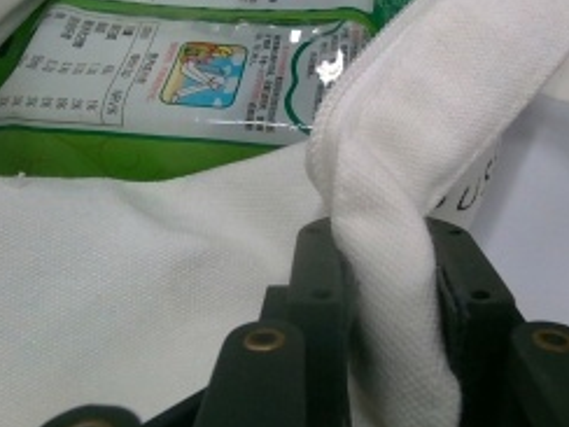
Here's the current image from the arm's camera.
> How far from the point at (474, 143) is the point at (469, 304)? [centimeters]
3.7 cm.
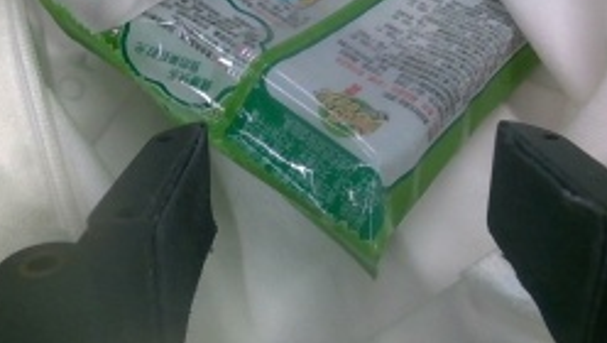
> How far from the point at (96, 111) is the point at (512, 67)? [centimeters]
14.2 cm.
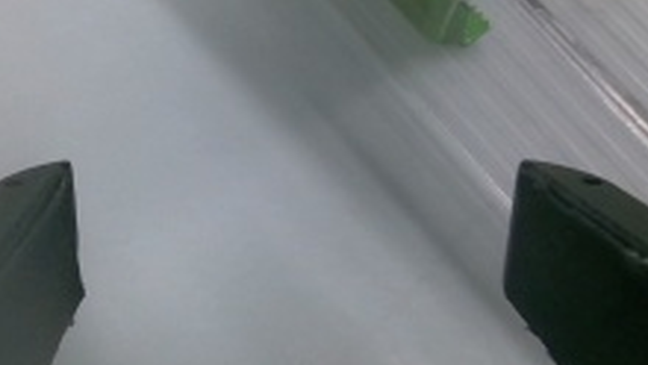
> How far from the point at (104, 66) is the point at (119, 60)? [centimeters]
0.5 cm.
